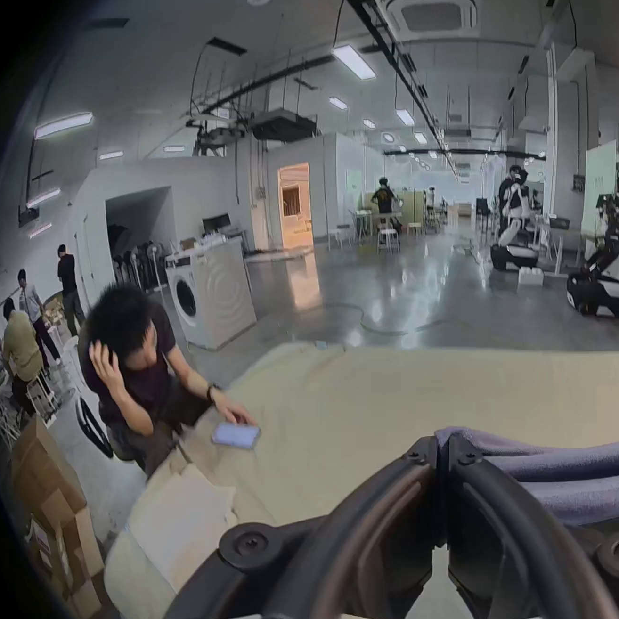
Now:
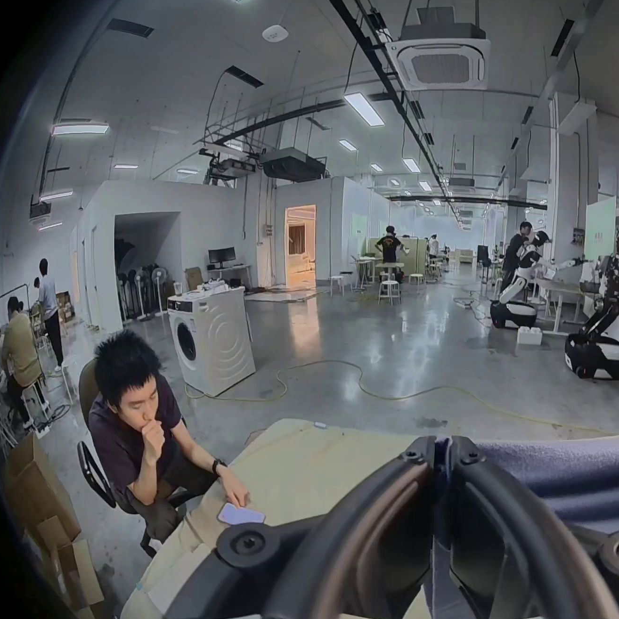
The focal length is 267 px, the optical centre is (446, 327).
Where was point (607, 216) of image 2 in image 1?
[607, 160]
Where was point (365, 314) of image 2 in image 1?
[364, 264]
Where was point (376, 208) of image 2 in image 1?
[371, 164]
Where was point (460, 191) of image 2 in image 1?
[456, 142]
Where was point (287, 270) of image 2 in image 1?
[283, 231]
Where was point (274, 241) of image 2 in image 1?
[268, 203]
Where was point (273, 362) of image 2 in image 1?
[274, 312]
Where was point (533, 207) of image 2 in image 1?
[532, 158]
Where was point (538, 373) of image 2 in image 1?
[540, 310]
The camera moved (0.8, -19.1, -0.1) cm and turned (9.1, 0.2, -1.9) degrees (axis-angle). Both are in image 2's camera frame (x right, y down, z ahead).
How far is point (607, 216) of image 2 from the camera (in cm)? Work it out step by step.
Same point in image 1: (607, 160)
Lens distortion: too large to triangulate
Estimated depth ≈ 306.3 cm
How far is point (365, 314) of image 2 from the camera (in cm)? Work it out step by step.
Same point in image 1: (364, 264)
Lens distortion: small
Corrected for the turn = (364, 264) rotated by (-9.1, -0.2, 1.9) degrees = (366, 305)
Shift in y = 305 - 314 = -9 px, too small to triangulate
Estimated depth ≈ 430.2 cm
